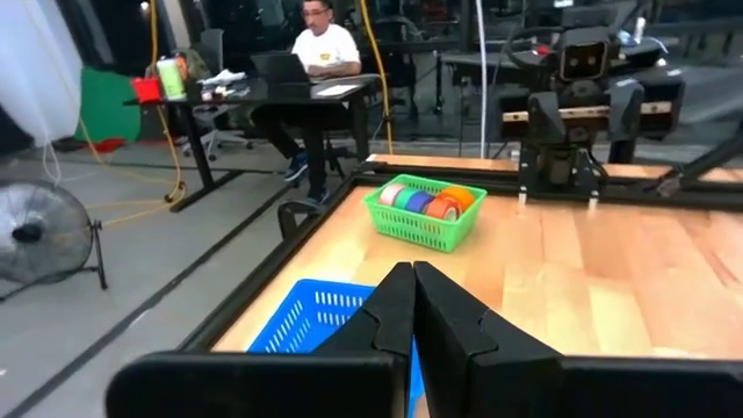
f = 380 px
How far ahead, along the approach direction, is the green basket seen at (439, 233) from the gripper fingers? Report lengths in centimeters. Number only.
=> 37.1
Left or right: which way must the jaws travel to line up with the green basket seen at (439, 233)?
=> right
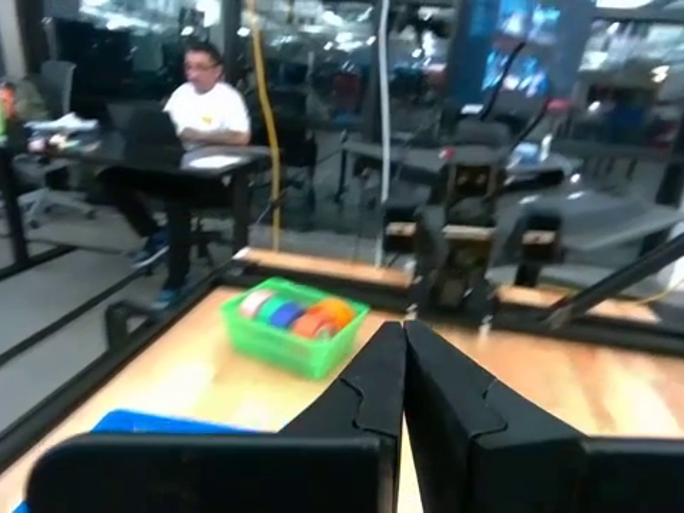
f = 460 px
How far ahead, along the approach direction, is the green basket seen at (309, 356) from the gripper fingers? Report lengths in centimeters. Number only.
=> 34.8
Left or right: which way must the jaws travel to line up with the green basket seen at (309, 356)?
=> left
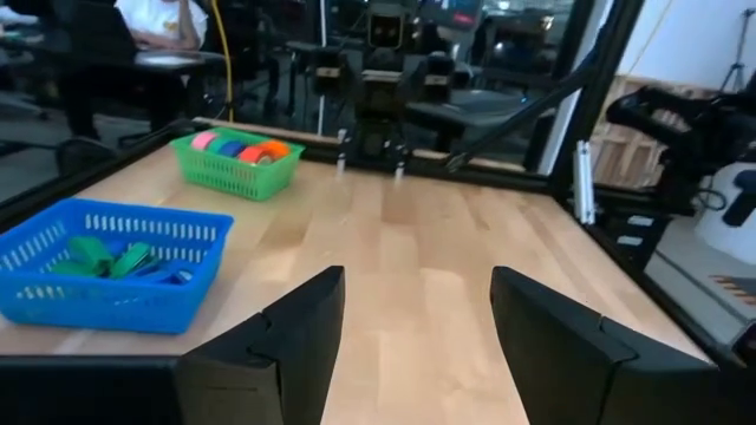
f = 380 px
How far ahead, along the approach direction, is the blue basket seen at (45, 299) from the gripper fingers? Report lengths in centimeters. Number only.
=> 13.5
Left or right: which way must the jaws travel to line up with the blue basket seen at (45, 299)?
=> left
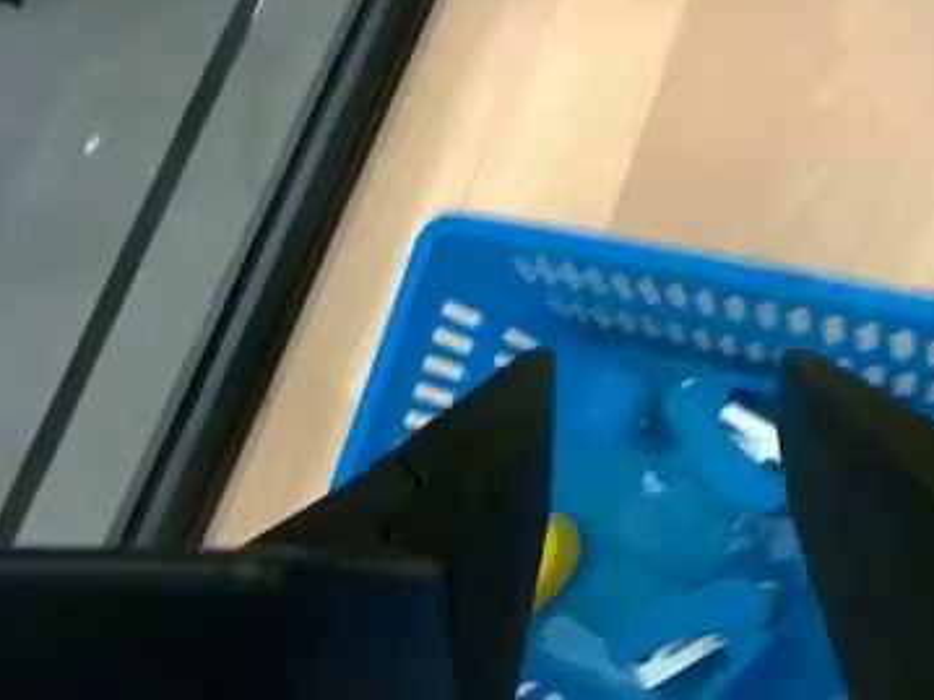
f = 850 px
How far ahead, along the approach direction, is the blue basket seen at (643, 310) from the gripper fingers? Report lengths in centimeters. Number only.
=> 9.1
